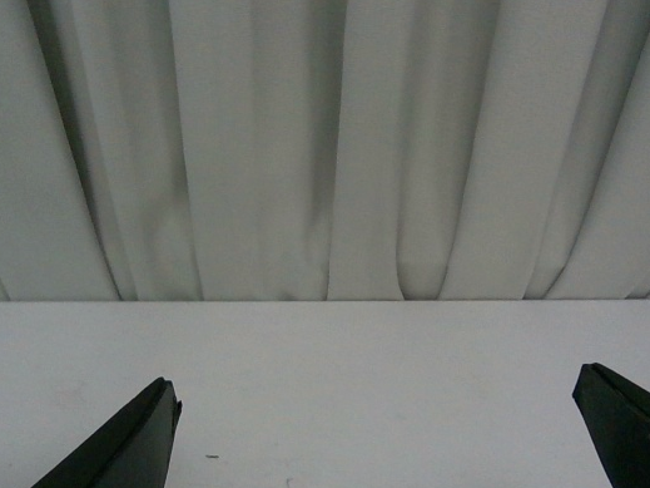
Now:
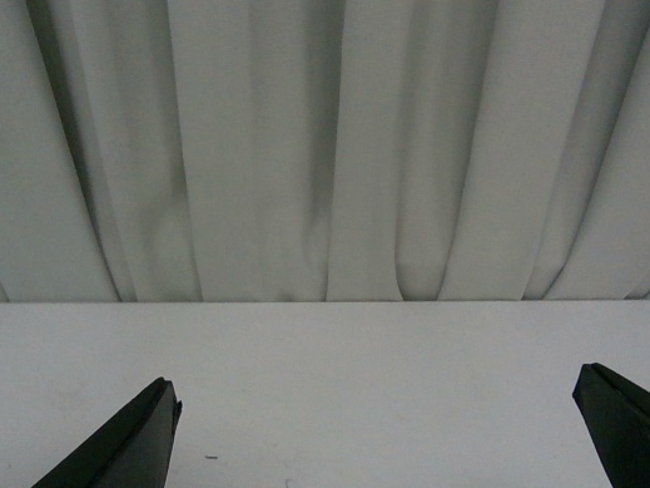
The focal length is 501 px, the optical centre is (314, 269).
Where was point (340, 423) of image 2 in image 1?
[340, 422]
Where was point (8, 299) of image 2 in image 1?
[8, 297]
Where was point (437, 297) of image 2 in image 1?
[438, 297]
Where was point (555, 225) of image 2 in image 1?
[556, 224]
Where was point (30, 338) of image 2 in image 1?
[31, 336]
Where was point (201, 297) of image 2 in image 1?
[201, 296]
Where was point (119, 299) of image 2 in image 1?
[120, 297]
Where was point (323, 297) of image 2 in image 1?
[324, 297]
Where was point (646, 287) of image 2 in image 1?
[648, 287]
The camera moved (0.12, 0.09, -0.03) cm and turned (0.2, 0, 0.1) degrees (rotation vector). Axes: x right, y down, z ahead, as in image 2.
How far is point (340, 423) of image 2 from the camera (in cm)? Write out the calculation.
Match in image 1: (340, 422)
Lens distortion: small
Corrected for the turn = (340, 422) rotated by (-0.2, 0, -0.1) degrees = (340, 424)
Parallax in y = 424 − 423 = 1 px, too small to triangulate
Depth by eye ≈ 42.1 cm
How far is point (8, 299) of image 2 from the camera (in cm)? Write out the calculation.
Match in image 1: (8, 297)
Lens distortion: small
Corrected for the turn = (8, 297) rotated by (-0.2, 0, -0.1) degrees = (8, 299)
Parallax in x = 8 − 8 = 0 px, too small to triangulate
Depth by eye ≈ 56.3 cm
